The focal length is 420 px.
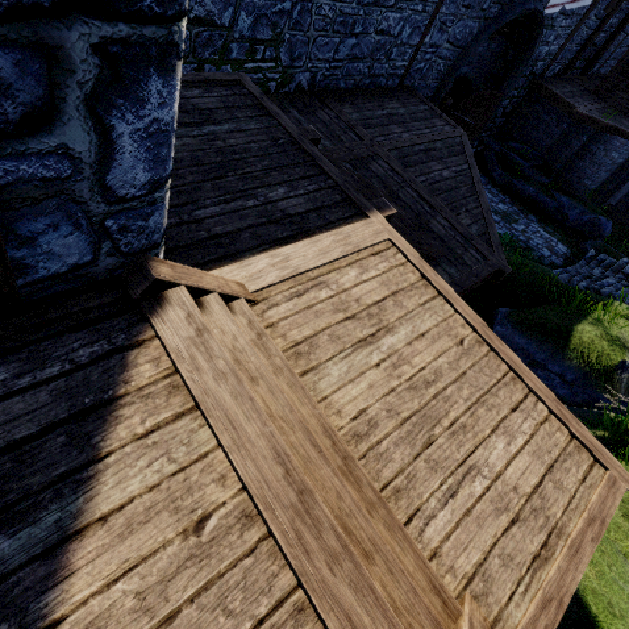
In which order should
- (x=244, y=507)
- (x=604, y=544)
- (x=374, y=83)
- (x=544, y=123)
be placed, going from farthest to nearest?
1. (x=544, y=123)
2. (x=374, y=83)
3. (x=604, y=544)
4. (x=244, y=507)

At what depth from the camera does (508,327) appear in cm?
903

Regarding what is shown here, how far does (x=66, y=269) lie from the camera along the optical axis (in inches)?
84.7

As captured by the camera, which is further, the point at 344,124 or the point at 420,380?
the point at 344,124

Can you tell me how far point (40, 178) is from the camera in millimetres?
1658

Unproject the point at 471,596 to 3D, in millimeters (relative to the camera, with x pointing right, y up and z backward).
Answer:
(928, -1650, -2684)

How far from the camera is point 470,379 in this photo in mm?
3634

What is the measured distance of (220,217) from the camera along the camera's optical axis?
3.74 metres

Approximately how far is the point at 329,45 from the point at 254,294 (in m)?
8.43

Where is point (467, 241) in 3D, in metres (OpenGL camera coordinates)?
(3.10, 1.51, -8.44)

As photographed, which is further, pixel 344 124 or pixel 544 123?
pixel 544 123

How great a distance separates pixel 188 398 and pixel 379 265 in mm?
2438

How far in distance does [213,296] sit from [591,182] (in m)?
21.5

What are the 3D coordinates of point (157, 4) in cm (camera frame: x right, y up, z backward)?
(-56, 110, -139)

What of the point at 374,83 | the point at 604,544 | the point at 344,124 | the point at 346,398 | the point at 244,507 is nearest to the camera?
the point at 244,507

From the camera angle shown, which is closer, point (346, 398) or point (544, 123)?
point (346, 398)

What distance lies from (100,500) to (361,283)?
2.64 metres

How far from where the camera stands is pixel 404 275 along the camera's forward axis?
4.11 m

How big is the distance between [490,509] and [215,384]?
2.11 meters

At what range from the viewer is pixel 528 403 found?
3700 mm

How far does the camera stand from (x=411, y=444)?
3.11 metres

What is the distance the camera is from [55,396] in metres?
2.01

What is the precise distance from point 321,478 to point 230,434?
600 millimetres
